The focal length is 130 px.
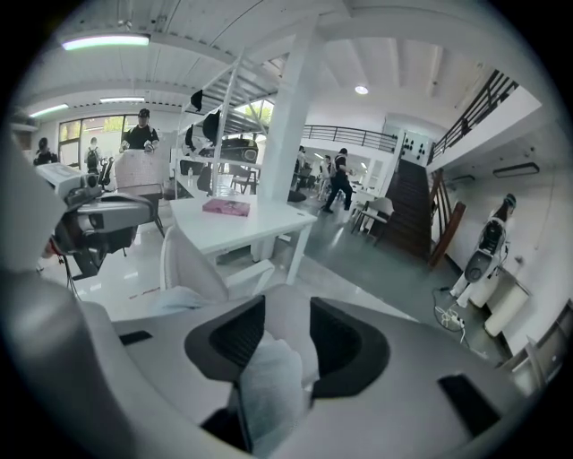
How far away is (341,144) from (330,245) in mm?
6219

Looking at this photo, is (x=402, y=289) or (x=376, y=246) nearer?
(x=402, y=289)

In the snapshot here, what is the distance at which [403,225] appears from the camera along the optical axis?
9.089 feet

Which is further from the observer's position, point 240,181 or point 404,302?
point 240,181

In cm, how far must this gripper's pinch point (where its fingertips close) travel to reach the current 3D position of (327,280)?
135.0

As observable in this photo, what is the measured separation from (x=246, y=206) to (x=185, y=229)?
37.2 centimetres

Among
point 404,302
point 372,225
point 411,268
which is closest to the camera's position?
point 404,302

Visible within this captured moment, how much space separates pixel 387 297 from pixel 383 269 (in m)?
0.549

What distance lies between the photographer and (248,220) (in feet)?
2.289

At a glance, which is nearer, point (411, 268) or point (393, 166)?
point (411, 268)

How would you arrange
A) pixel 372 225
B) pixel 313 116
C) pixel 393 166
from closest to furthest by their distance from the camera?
pixel 393 166 → pixel 372 225 → pixel 313 116

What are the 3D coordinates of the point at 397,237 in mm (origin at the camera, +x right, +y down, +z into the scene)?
(2532, 182, 2622)

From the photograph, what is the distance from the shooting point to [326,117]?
590.6cm

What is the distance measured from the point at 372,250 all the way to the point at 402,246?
45.35 inches

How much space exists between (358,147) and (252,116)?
21.184 ft

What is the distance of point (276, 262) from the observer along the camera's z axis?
5.037 feet

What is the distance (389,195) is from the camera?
2.251 meters

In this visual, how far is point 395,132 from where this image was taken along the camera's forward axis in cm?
481.9

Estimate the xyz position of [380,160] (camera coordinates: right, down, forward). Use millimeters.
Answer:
(4190, -3098, 5038)

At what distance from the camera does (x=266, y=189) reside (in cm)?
127.3

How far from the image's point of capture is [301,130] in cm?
112.7

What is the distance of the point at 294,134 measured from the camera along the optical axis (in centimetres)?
108.4

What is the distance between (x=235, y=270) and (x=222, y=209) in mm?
923

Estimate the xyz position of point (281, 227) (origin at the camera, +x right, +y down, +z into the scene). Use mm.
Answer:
(-32, -11, 716)

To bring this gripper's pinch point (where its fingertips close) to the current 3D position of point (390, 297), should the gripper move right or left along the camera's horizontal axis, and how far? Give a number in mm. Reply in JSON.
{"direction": "right", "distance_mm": 1086}

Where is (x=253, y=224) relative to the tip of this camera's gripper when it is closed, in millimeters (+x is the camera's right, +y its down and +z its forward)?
(-162, -76, 558)

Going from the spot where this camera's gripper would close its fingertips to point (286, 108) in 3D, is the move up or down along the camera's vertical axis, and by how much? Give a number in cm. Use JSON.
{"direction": "up", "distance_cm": 108.8}
